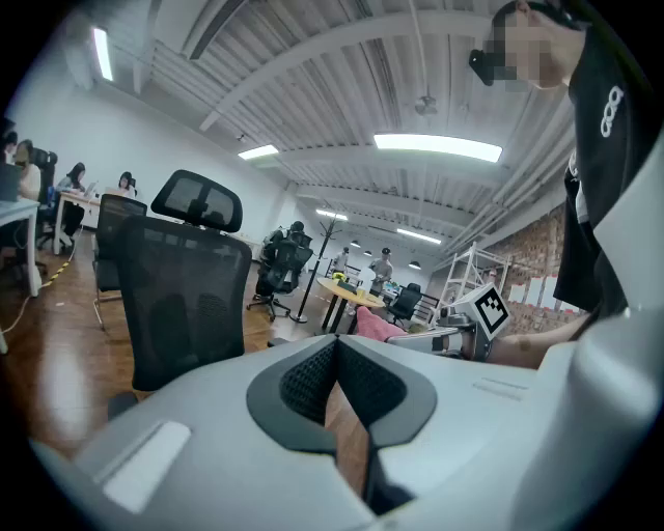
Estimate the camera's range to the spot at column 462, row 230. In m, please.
About 3.1 m from the camera.
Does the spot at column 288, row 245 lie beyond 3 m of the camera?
no
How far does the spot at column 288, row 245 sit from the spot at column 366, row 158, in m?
I get 1.9 m.
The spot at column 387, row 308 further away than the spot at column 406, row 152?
yes
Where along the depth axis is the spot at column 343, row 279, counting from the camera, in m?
That's 2.3 m.
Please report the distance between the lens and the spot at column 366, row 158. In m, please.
2.2 m from the camera.
